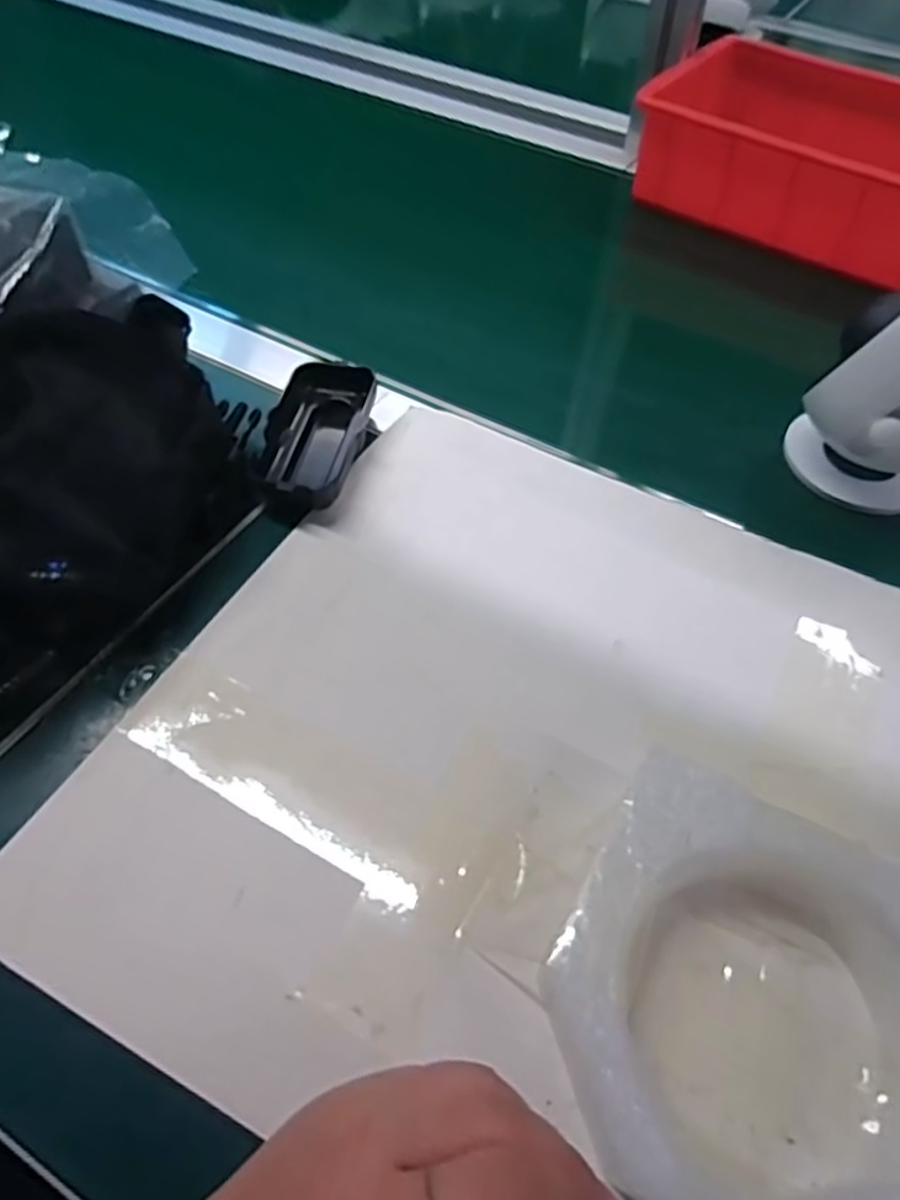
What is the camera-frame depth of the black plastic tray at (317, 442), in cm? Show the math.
Edge pixels: (358, 366), (274, 515)
Physical size across the line of sight ≈ 10.1 cm
Size in the image = √((358 − 274)² + (515 − 366)²) = 171 px
Focal length ≈ 740 px
Distance from the camera = focal length × physical size ÷ size in the image = 740 × 10.1 ÷ 171 = 43.7 cm
